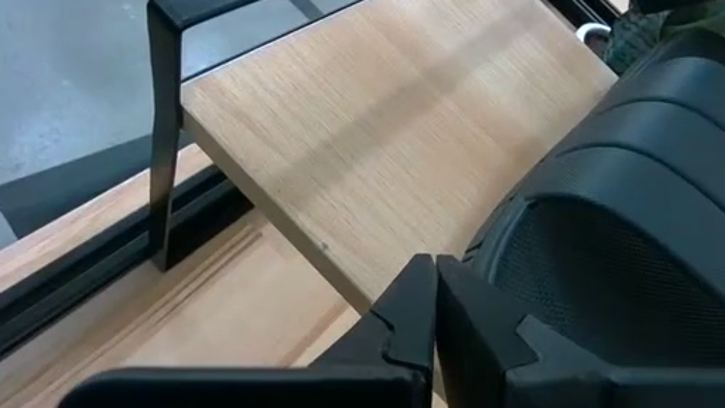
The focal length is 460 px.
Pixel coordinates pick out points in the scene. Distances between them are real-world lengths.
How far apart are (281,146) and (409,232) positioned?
0.160ft

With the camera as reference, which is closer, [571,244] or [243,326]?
[571,244]

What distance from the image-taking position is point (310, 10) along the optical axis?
1.610 metres

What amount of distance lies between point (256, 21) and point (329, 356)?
5.213ft

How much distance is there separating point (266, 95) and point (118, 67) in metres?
1.346

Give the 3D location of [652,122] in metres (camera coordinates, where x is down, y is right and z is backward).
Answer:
(-0.025, 0.087, -0.130)

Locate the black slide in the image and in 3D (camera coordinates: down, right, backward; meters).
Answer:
[680,181], at (-0.006, 0.089, -0.121)

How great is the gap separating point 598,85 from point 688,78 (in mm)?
101

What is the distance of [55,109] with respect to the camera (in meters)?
1.184

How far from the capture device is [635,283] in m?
0.121

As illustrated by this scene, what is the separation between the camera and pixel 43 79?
47.55 inches

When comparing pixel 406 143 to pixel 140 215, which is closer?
pixel 406 143

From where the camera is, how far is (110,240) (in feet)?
0.786

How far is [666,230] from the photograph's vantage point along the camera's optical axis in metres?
0.115

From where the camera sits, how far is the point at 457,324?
8.1 centimetres

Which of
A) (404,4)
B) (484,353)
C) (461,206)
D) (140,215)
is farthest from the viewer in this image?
(140,215)

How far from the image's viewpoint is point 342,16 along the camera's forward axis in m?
0.182

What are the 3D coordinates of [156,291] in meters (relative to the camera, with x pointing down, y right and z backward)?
(0.047, -0.109, -0.254)
